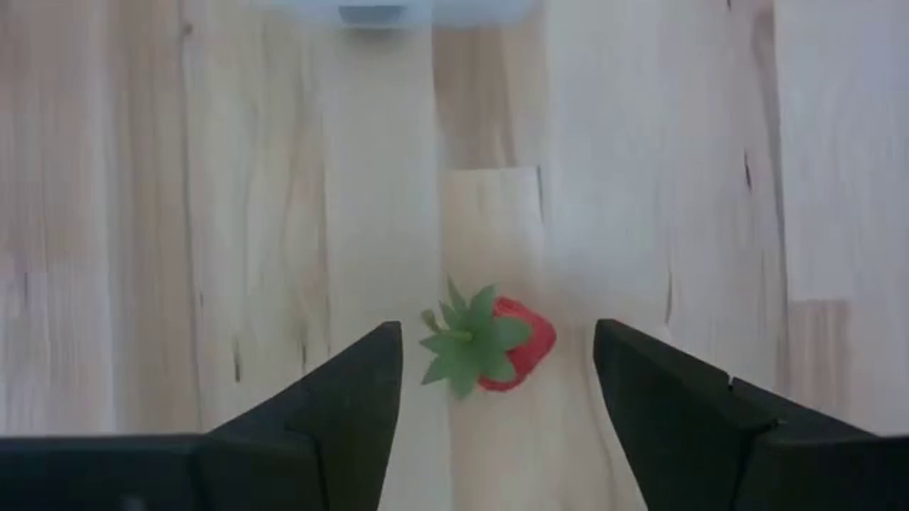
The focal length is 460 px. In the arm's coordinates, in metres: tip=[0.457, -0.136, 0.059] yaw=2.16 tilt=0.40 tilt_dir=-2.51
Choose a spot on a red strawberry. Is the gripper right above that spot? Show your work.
Red strawberry: at (489, 342)
Spot straight below the gripper: (487, 315)
Gap right in the image ≈ 0.001 m
Gap up in the image ≈ -0.009 m
Image right, in the arm's axes = (cos(yaw), sin(yaw)) = (cos(2.16), sin(2.16)) = (-0.556, 0.831)
Image up, in the arm's axes = (-sin(yaw), cos(yaw)) = (-0.831, -0.556)
Move = gap right × image right + gap up × image up = 0.001 × (-0.556, 0.831) + (-0.009) × (-0.831, -0.556) = (0.007, 0.006) m
New position = tip + move = (0.457, -0.136) + (0.007, 0.006) = (0.464, -0.130) m
Distance to move = √(0.007² + 0.006²) = 0.009 m
Lined up (within 0.02 m)? 0.009 < 0.02, so yes
